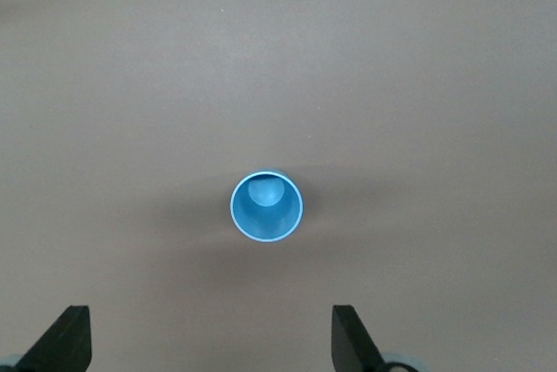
<question>the blue cup, width
Tell me briefly.</question>
<answer>Something like 9.2cm.</answer>
<question>So how far away from us is the blue cup in this picture? Tell me briefly.</question>
<answer>About 54.7cm from the camera.</answer>
